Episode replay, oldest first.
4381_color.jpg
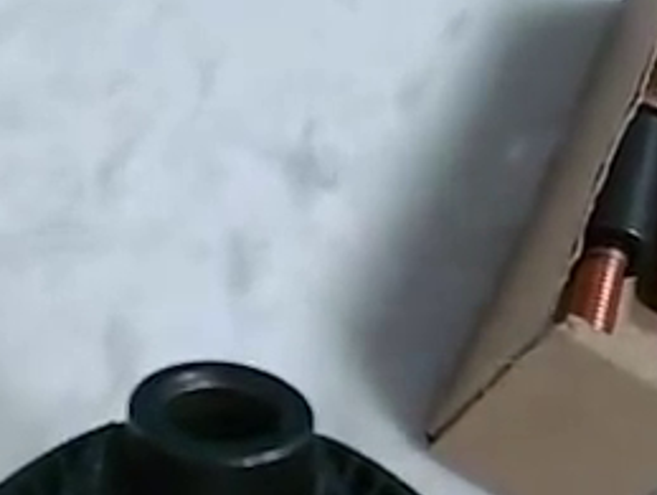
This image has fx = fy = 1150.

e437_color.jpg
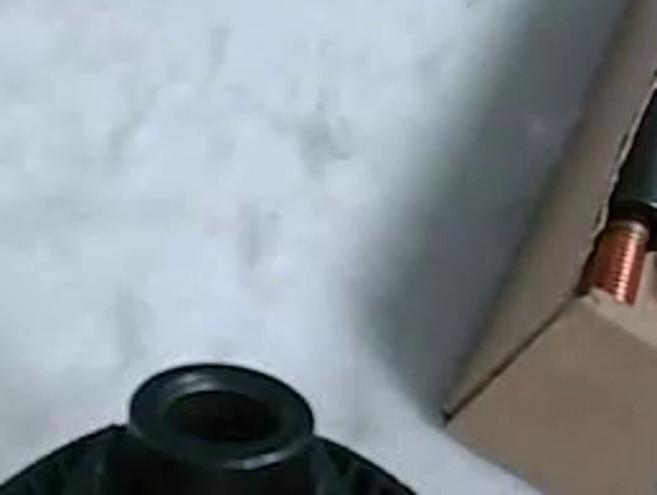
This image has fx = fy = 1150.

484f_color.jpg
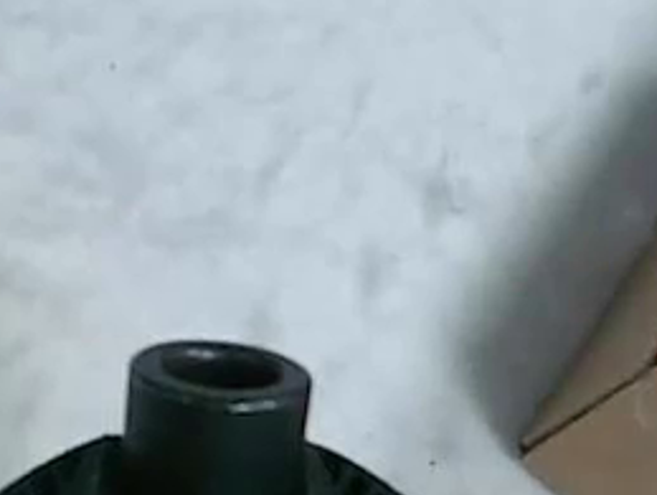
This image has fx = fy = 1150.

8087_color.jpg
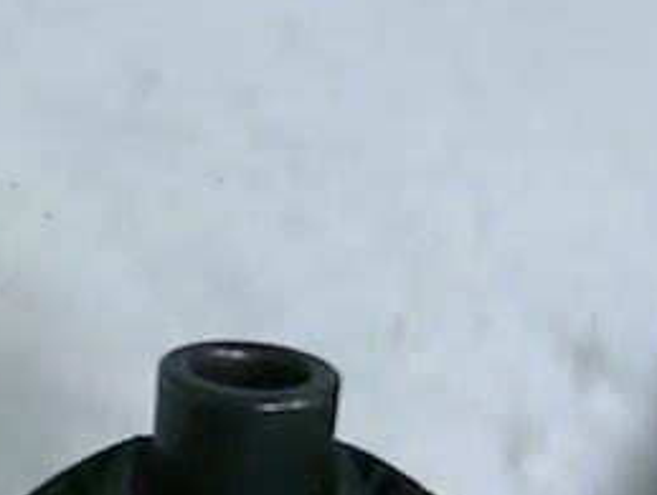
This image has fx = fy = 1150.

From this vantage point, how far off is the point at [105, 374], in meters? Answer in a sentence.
I'd estimate 0.222m.
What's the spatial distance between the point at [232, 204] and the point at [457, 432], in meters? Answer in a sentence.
That's roughly 0.070m.
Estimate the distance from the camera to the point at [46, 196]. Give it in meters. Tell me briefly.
Approximately 0.244m.
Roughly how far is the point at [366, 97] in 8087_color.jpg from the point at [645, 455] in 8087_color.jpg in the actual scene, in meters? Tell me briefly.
0.106m or so.
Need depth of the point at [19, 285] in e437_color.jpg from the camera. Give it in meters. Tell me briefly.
Maybe 0.211m.
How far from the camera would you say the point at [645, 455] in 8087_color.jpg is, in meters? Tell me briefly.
Estimated at 0.245m.
